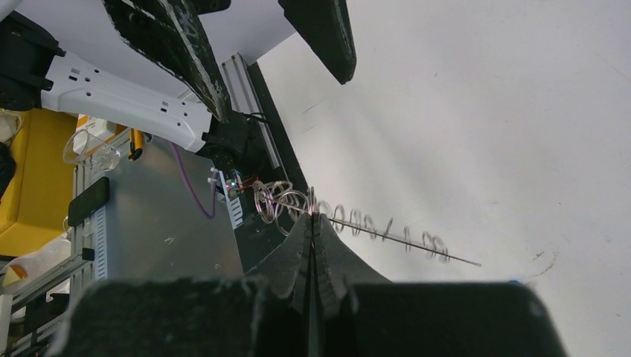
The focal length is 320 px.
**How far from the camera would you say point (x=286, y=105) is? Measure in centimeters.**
63.5 centimeters.

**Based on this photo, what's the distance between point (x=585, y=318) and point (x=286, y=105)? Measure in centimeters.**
54.3 centimeters.

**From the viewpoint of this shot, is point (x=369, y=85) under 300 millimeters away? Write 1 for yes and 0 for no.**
0

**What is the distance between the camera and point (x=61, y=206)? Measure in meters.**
2.115 meters.

